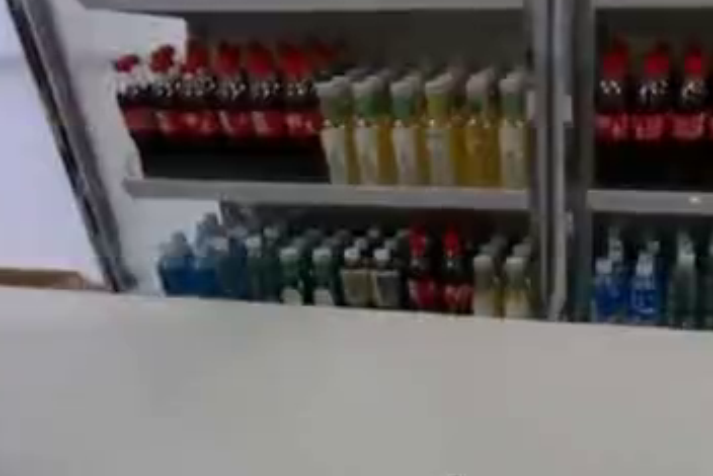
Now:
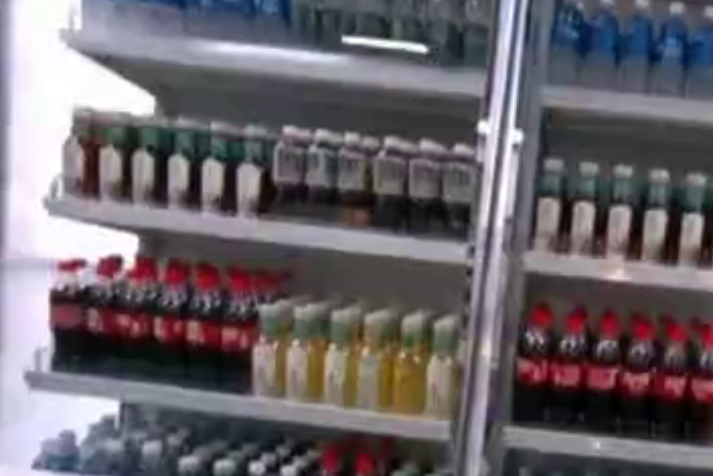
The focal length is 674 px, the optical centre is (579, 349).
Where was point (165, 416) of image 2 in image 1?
[259, 210]
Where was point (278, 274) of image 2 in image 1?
[332, 45]
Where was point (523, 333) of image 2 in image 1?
[598, 82]
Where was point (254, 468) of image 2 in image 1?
[349, 254]
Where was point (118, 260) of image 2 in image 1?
[169, 52]
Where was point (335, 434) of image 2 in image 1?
[419, 213]
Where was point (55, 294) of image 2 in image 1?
[121, 98]
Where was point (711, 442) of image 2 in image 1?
out of view
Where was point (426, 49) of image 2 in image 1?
out of view
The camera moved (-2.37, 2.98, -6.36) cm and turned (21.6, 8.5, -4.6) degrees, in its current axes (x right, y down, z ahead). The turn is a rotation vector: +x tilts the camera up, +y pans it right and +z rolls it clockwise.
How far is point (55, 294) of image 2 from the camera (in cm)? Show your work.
In image 1: (121, 98)
Lens distortion: too large to triangulate
Depth by eye: about 137.2 cm
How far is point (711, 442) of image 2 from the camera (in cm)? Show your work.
In image 1: out of view, so can't triangulate
Depth by eye: about 139.5 cm
